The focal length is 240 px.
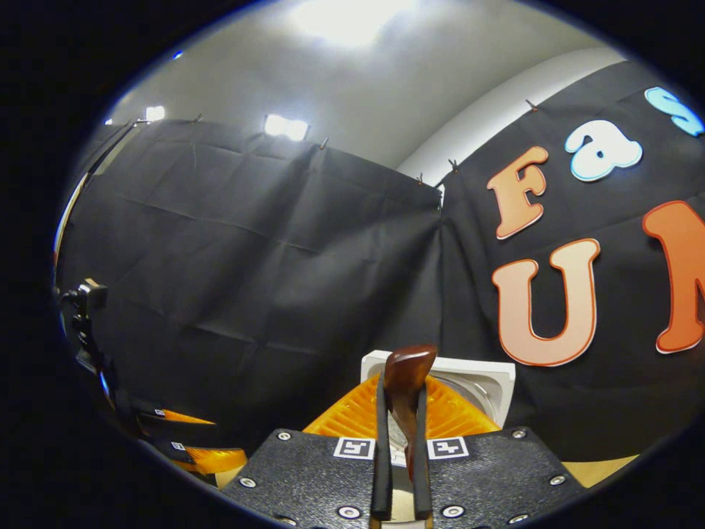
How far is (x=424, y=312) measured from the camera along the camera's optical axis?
86.9 centimetres

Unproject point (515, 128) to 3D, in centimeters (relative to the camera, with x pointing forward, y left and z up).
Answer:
(64.7, -63.3, 66.6)

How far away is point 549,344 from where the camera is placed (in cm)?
36.5

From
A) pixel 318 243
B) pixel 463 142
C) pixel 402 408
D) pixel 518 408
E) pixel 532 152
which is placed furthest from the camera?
pixel 463 142

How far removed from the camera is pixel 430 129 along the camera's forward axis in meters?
1.654

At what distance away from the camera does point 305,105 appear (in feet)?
4.875

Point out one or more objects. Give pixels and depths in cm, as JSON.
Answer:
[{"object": "spoon handle", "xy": [410, 364], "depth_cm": 10.4}]

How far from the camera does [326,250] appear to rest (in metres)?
0.924

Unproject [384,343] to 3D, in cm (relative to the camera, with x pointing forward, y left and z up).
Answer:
(79.9, -10.7, -32.2)

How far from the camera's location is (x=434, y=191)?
1353 mm

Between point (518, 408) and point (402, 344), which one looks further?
point (402, 344)

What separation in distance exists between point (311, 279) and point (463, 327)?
580 mm

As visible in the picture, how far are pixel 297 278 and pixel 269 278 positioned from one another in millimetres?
102

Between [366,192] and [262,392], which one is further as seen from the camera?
[366,192]

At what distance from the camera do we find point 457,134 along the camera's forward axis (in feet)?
3.964

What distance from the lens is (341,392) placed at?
2.294 feet

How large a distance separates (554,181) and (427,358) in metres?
0.714

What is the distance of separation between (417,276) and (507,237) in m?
0.440
